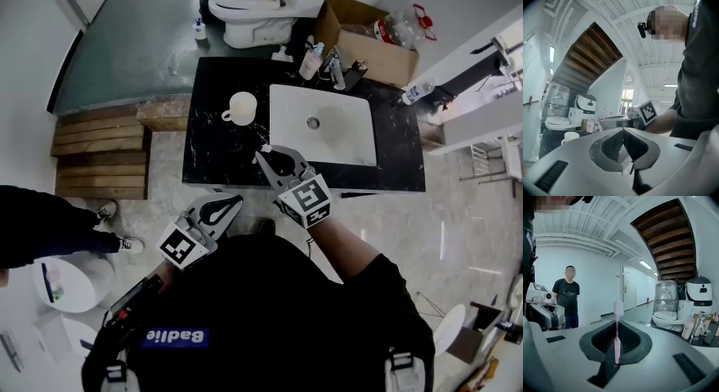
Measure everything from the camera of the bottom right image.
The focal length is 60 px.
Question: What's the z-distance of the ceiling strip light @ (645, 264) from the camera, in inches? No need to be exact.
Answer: Roughly 104in

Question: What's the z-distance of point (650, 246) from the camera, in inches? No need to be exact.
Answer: Roughly 48in

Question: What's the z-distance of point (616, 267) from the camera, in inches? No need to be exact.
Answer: Roughly 87in

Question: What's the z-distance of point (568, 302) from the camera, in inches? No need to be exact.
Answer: Roughly 28in

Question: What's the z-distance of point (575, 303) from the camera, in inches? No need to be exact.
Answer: Roughly 33in

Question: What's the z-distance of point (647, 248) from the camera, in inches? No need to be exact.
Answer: Roughly 63in

